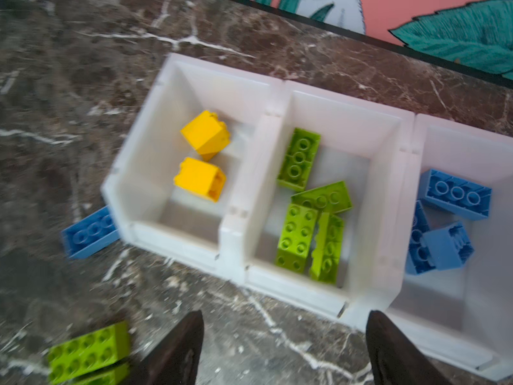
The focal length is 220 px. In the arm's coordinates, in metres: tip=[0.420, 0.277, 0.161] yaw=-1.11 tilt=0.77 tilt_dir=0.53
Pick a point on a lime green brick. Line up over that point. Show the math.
Lime green brick: at (296, 233)
Going straight down, the gripper lands at: (288, 295)
Offset right in the image ≈ 0.008 m
Offset up in the image ≈ 0.053 m
Image right, in the arm's axes = (cos(yaw), sin(yaw)) = (cos(-1.11), sin(-1.11)) = (0.445, -0.896)
Image up, in the arm's axes = (-sin(yaw), cos(yaw)) = (0.896, 0.445)
Move = offset right * image right + offset up * image up = 0.008 * (0.445, -0.896) + 0.053 * (0.896, 0.445) = (0.051, 0.016) m
Goal = tip + move = (0.420, 0.277) + (0.051, 0.016) = (0.471, 0.293) m
Distance to move = sqrt(0.051^2 + 0.016^2) = 0.053 m
Lined up to begin with (within 0.02 m)? 0.053 >= 0.02, so no
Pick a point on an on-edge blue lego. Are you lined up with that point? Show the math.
On-edge blue lego: at (92, 233)
Going straight down, the gripper lands at: (288, 295)
Offset right in the image ≈ -0.218 m
Offset up in the image ≈ 0.057 m
Image right, in the arm's axes = (cos(yaw), sin(yaw)) = (cos(-1.11), sin(-1.11)) = (0.445, -0.896)
Image up, in the arm's axes = (-sin(yaw), cos(yaw)) = (0.896, 0.445)
Move = offset right * image right + offset up * image up = -0.218 * (0.445, -0.896) + 0.057 * (0.896, 0.445) = (-0.046, 0.221) m
Goal = tip + move = (0.420, 0.277) + (-0.046, 0.221) = (0.374, 0.498) m
Distance to move = sqrt((-0.046)^2 + 0.221^2) = 0.226 m
Lined up (within 0.02 m)? 0.226 >= 0.02, so no
